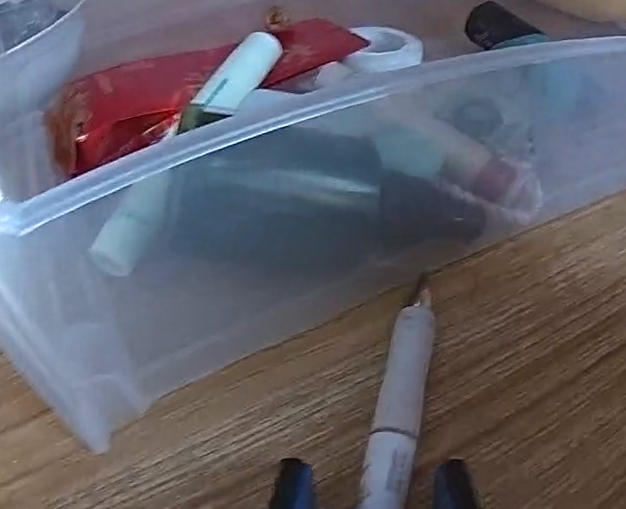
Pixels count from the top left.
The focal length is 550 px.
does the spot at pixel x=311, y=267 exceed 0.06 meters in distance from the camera yes
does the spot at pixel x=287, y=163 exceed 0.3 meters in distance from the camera no
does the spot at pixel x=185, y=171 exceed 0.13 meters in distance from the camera no
